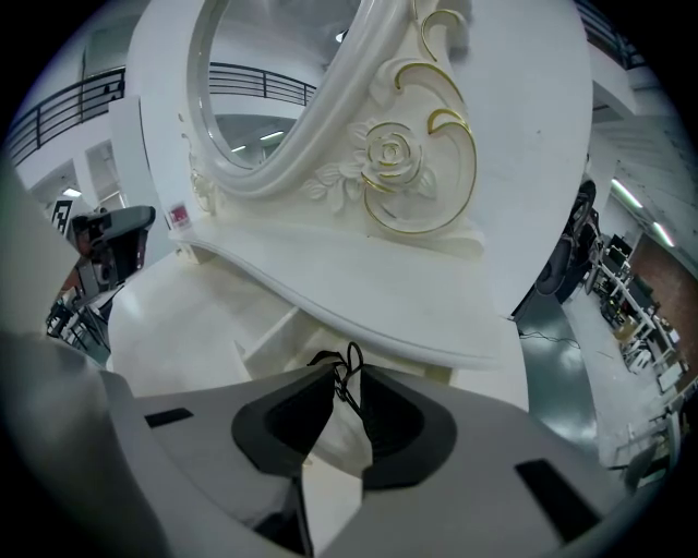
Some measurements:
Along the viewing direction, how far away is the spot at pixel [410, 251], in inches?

About 7.4 inches

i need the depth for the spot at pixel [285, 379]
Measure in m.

About 0.076 metres

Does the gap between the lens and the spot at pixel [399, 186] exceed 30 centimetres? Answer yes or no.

No

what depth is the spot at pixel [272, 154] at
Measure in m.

About 0.186 metres

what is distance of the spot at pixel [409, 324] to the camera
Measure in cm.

About 11.3 centimetres

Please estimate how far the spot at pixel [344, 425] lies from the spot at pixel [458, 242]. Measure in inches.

About 8.5 inches

